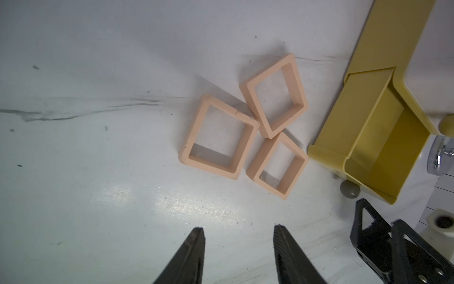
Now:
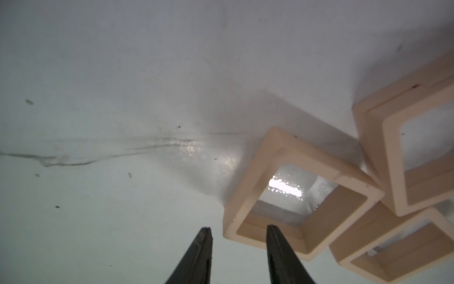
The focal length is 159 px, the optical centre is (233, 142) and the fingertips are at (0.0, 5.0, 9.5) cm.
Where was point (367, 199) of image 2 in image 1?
[253, 128]
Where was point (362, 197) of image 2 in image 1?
[251, 126]
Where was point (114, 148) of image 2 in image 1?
[97, 105]
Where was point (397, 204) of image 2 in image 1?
[266, 130]
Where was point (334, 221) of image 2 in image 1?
[243, 147]
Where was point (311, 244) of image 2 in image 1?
[234, 166]
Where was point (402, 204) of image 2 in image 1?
[268, 130]
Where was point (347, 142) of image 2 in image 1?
[241, 104]
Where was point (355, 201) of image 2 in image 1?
[249, 132]
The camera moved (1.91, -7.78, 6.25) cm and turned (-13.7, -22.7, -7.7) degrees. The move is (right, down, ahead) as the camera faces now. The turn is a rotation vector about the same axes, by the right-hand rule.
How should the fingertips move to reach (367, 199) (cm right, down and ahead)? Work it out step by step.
Same point in image 1: (253, 128)
Lens distortion: small
Without the rotation = (253, 128) rotated by (13.7, 22.7, 7.7) degrees = (333, 91)
Disparity in y = 91 - 199 = -108 px
Pixels from centre = 91 - 142 = -51 px
Depth = (focal length * move down - pixels from centre * move ahead) / disparity = (159 * (-7.78) - (-51) * 6.25) / (-108) = (-1237.02 - (-318.75)) / (-108) = -918.27 / (-108) = 8.5 cm
Right of the camera ~ 7.2 cm
Down from the camera ~ 2.9 cm
From the fingertips = (right, down, depth) - fingertips = (7.2, 2.9, 8.5) - (0.0, 5.0, 9.5) = (7.2, -2.1, -1.0) cm
Between the fingers? no
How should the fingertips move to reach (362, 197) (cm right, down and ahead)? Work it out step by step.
Same point in image 1: (251, 126)
Lens distortion: small
Without the rotation = (251, 126) rotated by (13.7, 22.7, 7.7) degrees = (331, 88)
Disparity in y = 88 - 197 = -109 px
Pixels from centre = 88 - 142 = -54 px
Depth = (focal length * move down - pixels from centre * move ahead) / disparity = (159 * (-7.78) - (-54) * 6.25) / (-109) = (-1237.02 - (-337.5)) / (-109) = -899.52 / (-109) = 8.3 cm
Right of the camera ~ 6.7 cm
Down from the camera ~ 2.7 cm
From the fingertips = (right, down, depth) - fingertips = (6.7, 2.7, 8.3) - (0.0, 5.0, 9.5) = (6.7, -2.3, -1.2) cm
Between the fingers? no
